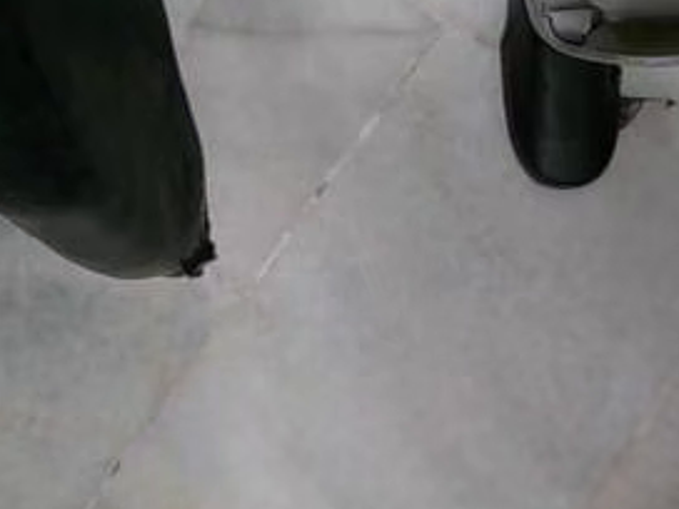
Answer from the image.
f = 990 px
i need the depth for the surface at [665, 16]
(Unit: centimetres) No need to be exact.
30
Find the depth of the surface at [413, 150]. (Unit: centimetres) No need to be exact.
62
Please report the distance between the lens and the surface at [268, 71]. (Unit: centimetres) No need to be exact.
63
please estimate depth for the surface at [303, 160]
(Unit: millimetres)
626
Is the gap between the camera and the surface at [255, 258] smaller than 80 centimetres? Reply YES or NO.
YES
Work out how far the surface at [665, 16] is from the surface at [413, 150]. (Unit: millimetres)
326
